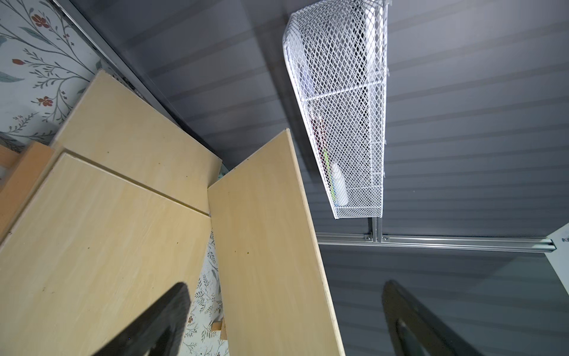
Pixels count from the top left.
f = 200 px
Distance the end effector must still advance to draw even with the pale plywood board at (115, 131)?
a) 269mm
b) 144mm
a)
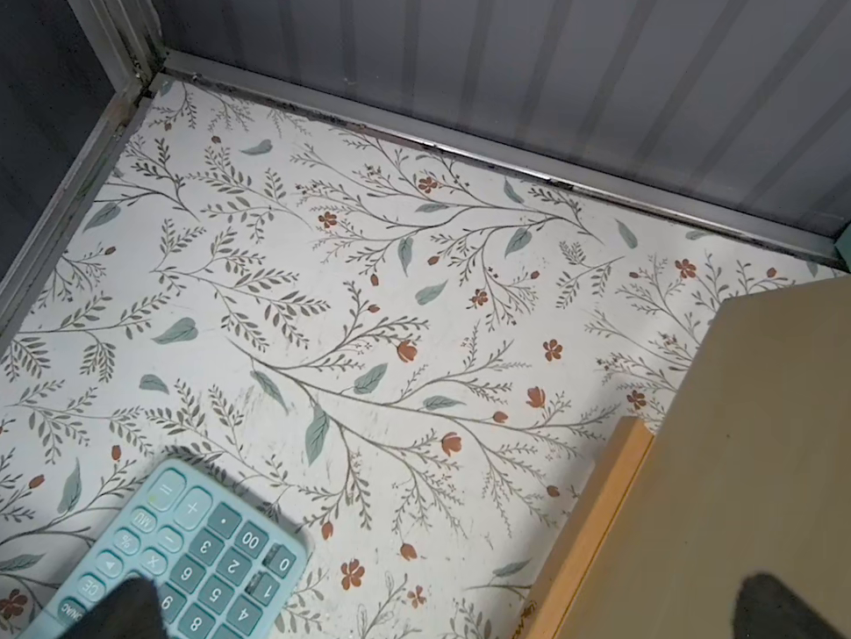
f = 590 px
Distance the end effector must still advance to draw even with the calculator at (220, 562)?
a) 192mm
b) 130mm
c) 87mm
a)
